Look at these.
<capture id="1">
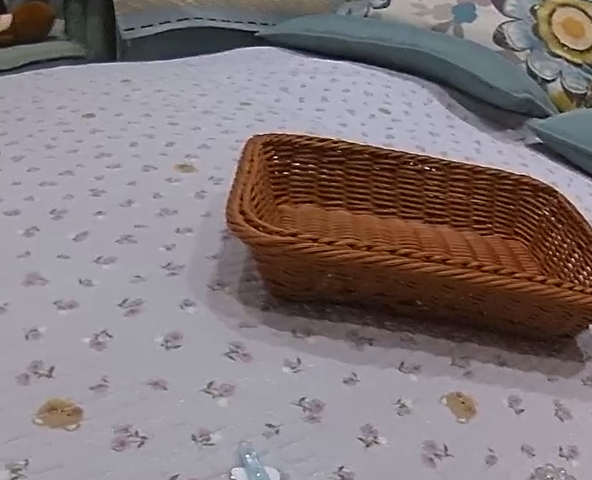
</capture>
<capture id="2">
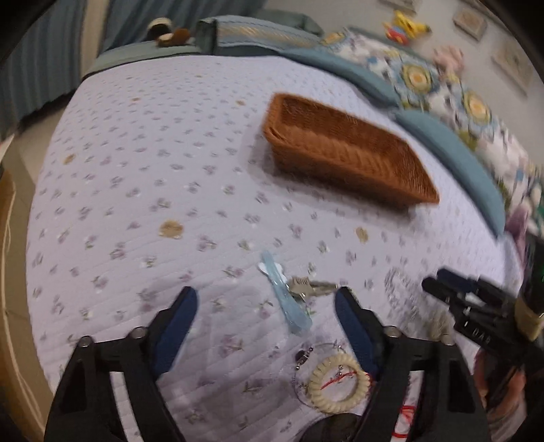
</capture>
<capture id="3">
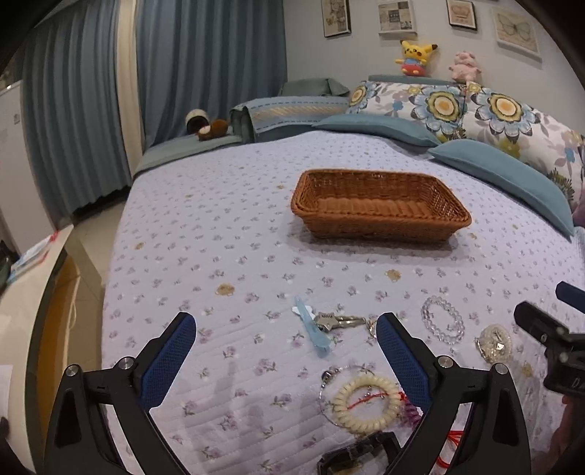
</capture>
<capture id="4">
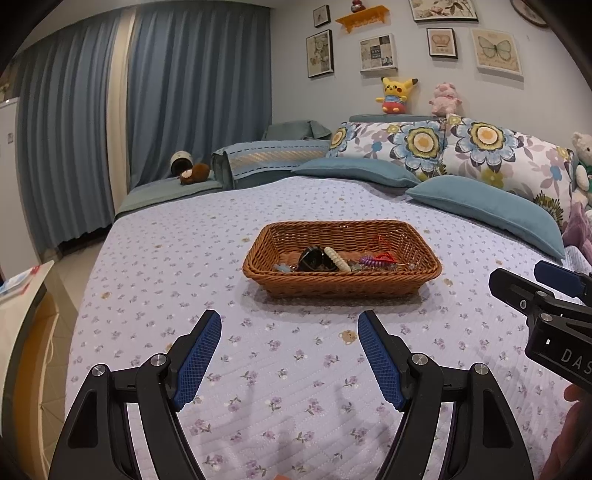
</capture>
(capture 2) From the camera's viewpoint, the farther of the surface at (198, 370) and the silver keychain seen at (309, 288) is the silver keychain seen at (309, 288).
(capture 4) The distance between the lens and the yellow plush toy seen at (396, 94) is one hundred centimetres.
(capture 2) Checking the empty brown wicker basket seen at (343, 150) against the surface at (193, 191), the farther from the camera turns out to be the empty brown wicker basket seen at (343, 150).
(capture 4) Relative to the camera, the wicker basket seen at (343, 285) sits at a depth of thirty centimetres.
